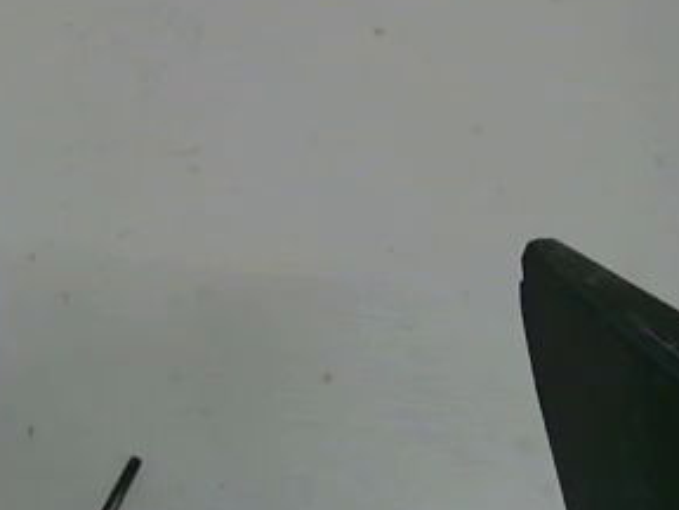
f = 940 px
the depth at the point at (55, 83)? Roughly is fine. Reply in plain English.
The depth is 337 mm.
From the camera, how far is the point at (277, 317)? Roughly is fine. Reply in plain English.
It's about 293 mm away.
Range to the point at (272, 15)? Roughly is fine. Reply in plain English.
Roughly 371 mm.
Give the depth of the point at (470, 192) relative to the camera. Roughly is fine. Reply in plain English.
I'd say 331 mm.
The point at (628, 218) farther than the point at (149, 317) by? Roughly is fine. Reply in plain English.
45 mm more distance.
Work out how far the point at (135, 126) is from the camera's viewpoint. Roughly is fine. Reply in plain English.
Roughly 330 mm.
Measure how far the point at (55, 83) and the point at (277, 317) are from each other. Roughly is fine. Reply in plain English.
Around 127 mm.
